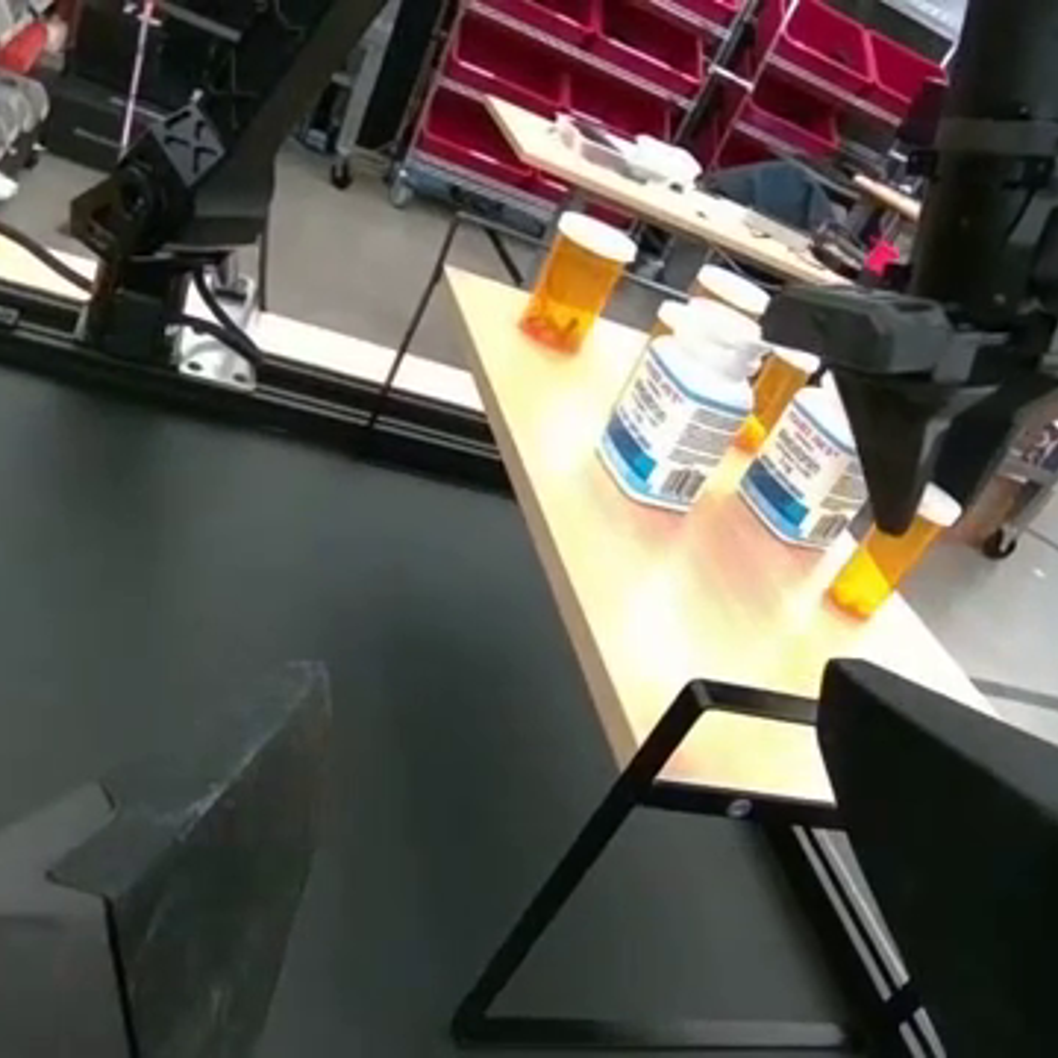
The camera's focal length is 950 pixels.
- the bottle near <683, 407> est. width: 5cm
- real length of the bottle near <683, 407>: 9cm
